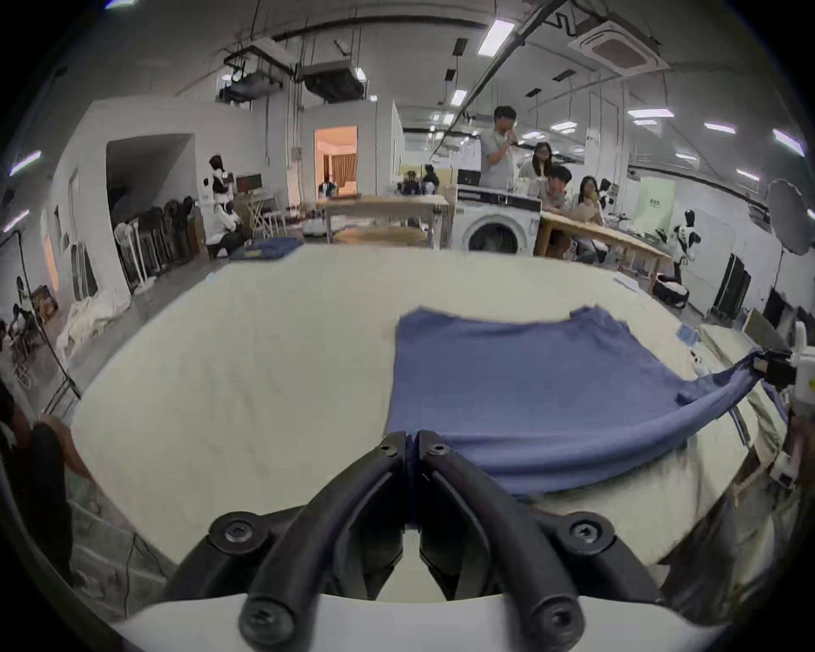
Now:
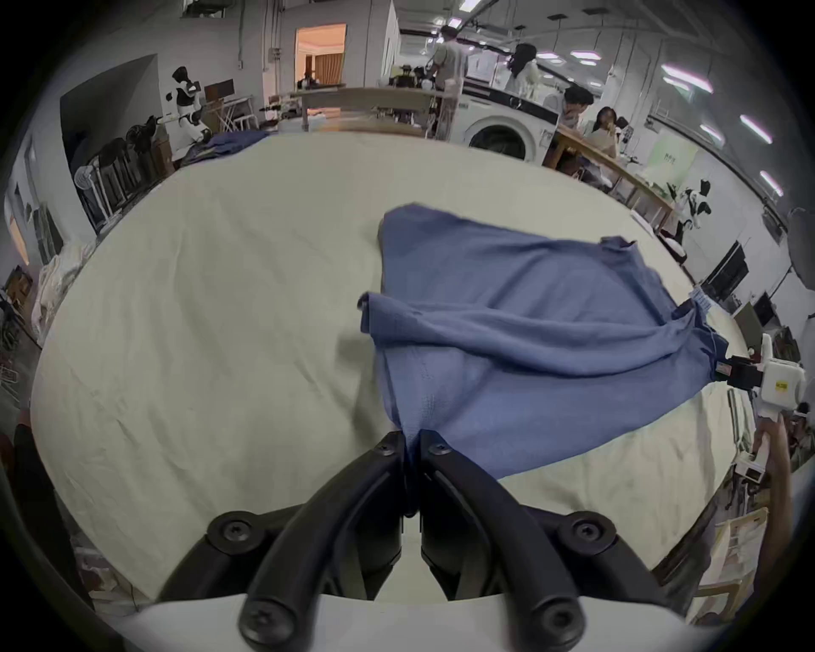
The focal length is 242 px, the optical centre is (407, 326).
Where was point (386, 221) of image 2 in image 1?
[400, 323]
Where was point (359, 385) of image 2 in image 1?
[386, 424]
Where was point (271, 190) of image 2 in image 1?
[317, 298]
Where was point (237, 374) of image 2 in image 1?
[308, 416]
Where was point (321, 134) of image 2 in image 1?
[344, 247]
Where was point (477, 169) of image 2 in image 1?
[471, 272]
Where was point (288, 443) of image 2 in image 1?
[341, 455]
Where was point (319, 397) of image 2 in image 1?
[361, 430]
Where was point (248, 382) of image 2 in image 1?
[315, 421]
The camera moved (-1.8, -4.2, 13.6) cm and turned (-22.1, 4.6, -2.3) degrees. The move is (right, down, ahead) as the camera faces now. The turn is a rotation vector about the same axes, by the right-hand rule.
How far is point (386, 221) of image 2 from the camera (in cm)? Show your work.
Same point in image 1: (400, 323)
Lens distortion: small
Without the rotation = (400, 323) rotated by (22.1, -4.6, 2.3) degrees = (381, 223)
Disparity in x = 381 - 386 = -5 px, too small to triangulate
Depth ≈ 28.3 cm
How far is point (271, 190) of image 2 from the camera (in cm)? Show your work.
Same point in image 1: (317, 298)
Lens distortion: too large to triangulate
Depth ≈ 33.8 cm
